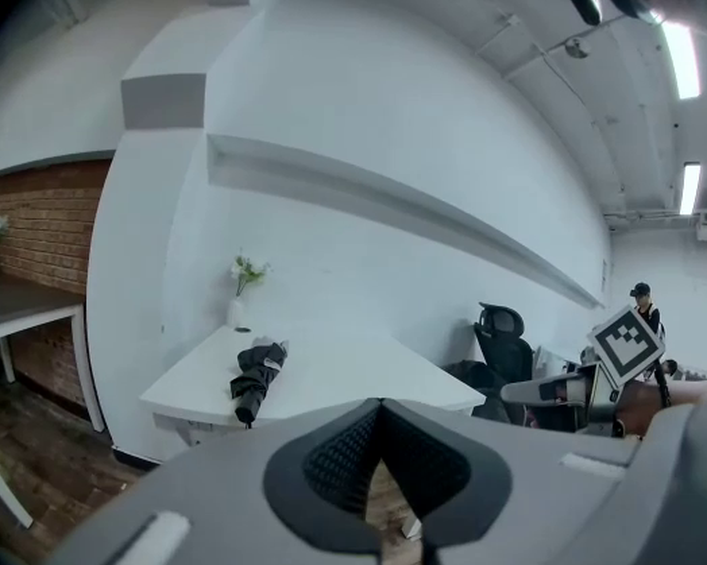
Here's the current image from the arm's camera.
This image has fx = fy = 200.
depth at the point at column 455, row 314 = 1.122 m
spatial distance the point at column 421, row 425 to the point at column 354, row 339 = 0.841 m
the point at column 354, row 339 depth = 0.890 m
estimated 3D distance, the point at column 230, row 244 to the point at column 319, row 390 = 0.704 m
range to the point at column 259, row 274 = 0.715 m
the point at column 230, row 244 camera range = 0.802 m
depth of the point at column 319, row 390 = 0.430 m
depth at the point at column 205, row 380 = 0.364 m
